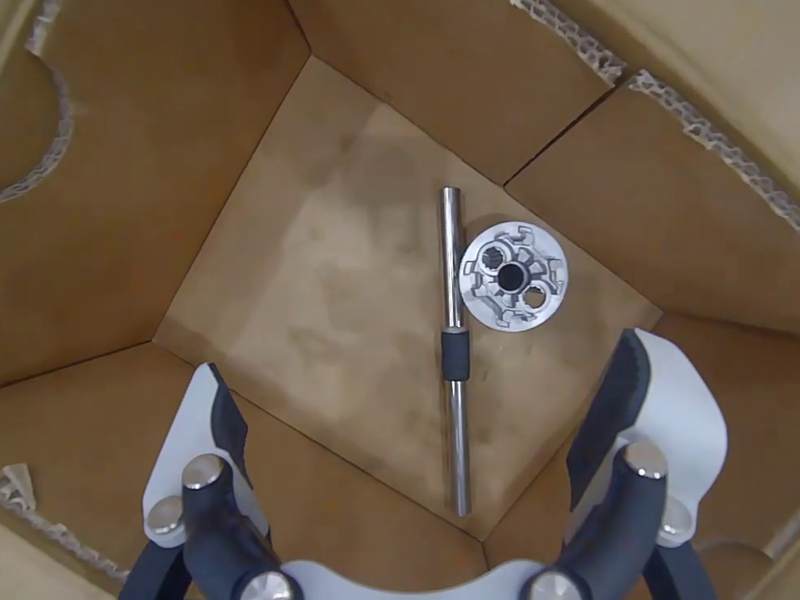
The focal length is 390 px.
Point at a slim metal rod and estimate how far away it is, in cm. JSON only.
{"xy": [454, 353], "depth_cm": 25.9}
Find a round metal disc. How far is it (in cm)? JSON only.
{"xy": [513, 289], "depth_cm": 21.8}
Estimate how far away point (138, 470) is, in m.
0.180
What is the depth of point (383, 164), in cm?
25.5
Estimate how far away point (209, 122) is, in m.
0.200
